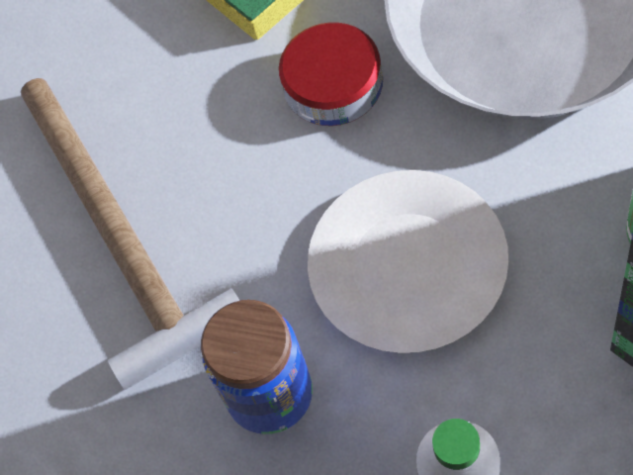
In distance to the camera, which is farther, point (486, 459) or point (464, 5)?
point (464, 5)

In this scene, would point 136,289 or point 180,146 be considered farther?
point 180,146

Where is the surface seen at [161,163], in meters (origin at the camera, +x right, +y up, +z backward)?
(-0.130, 0.062, -1.130)

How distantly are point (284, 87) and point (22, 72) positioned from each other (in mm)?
247

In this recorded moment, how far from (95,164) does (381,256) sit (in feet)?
0.83

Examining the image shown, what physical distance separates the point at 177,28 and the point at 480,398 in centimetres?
43.1

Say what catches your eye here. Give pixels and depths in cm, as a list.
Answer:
- bottle [458,450]: 85.0 cm
- hammer [123,248]: 107.0 cm

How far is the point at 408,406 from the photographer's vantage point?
1.01 metres

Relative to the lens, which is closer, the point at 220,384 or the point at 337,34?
the point at 220,384

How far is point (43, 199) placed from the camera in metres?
1.13

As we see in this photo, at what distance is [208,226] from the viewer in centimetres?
109.8

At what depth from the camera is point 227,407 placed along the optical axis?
3.223 feet

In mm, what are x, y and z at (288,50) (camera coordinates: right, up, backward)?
(-23, 155, -1121)

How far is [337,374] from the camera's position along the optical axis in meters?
1.03

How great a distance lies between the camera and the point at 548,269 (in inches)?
41.11

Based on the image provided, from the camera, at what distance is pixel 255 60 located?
1.16 meters

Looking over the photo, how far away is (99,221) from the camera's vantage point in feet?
3.56

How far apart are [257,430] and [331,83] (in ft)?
0.96
